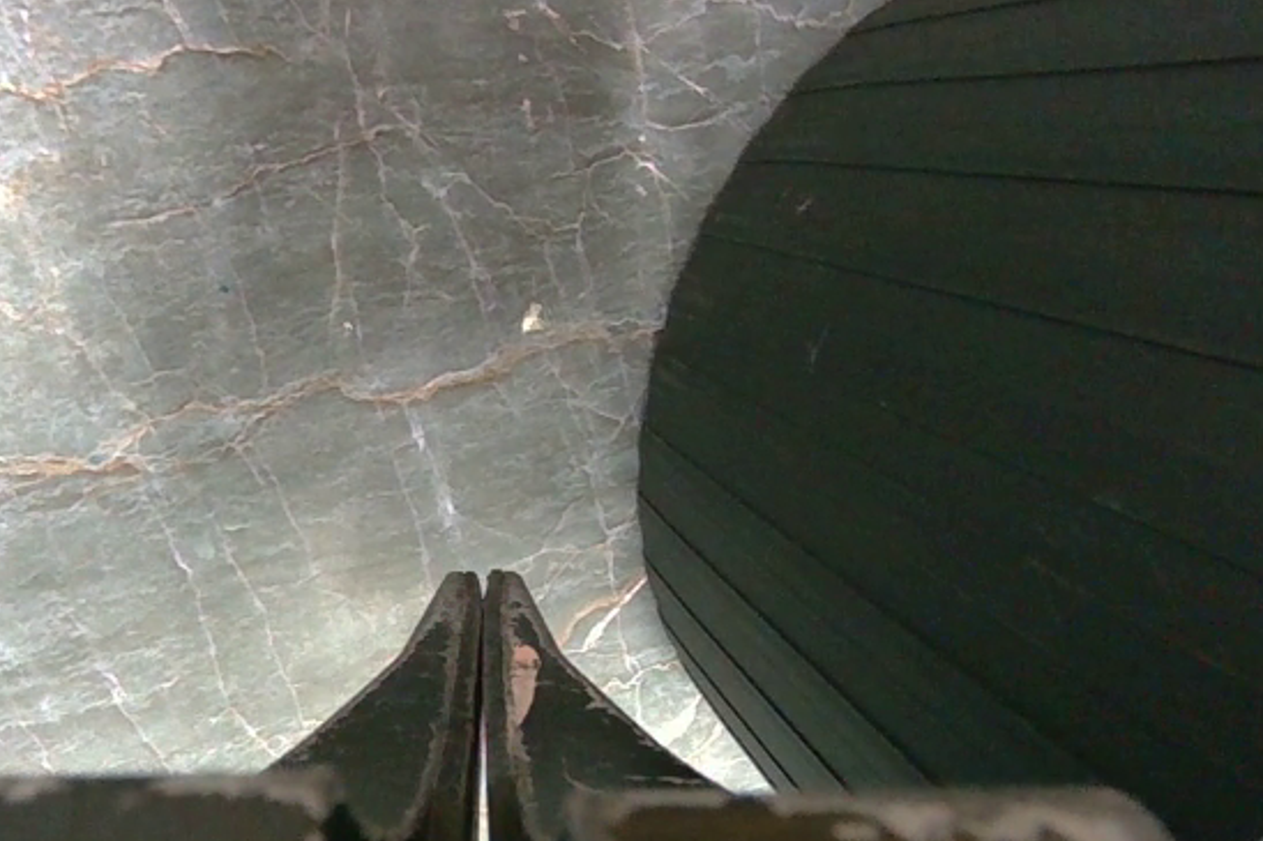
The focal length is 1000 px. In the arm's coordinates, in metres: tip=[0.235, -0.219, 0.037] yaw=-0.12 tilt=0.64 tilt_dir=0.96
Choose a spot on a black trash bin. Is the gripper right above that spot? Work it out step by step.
Black trash bin: pixel (1070, 379)
Going straight down, the gripper lands at: (429, 530)
Offset right in the picture ≈ 0.049 m
Offset up in the picture ≈ 0.041 m
Picture right, in the arm's axes = (cos(yaw), sin(yaw)) = (cos(-0.12), sin(-0.12)) = (0.993, -0.120)
Picture up, in the arm's axes = (-sin(yaw), cos(yaw)) = (0.120, 0.993)
Move = offset right × picture right + offset up × picture up = 0.049 × (0.993, -0.120) + 0.041 × (0.120, 0.993) = (0.054, 0.035) m
Goal = tip + move = (0.235, -0.219) + (0.054, 0.035) = (0.289, -0.184) m
Length of the move = √(0.054² + 0.035²) = 0.064 m
Lined up (within 0.02 m)? 0.064 ≥ 0.02, so no
